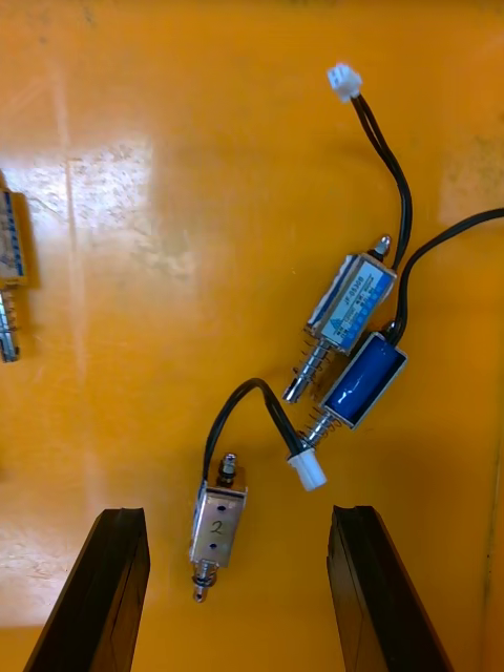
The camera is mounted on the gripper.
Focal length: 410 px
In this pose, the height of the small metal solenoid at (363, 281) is 2 cm.
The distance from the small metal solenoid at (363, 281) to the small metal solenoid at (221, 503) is 8 cm.
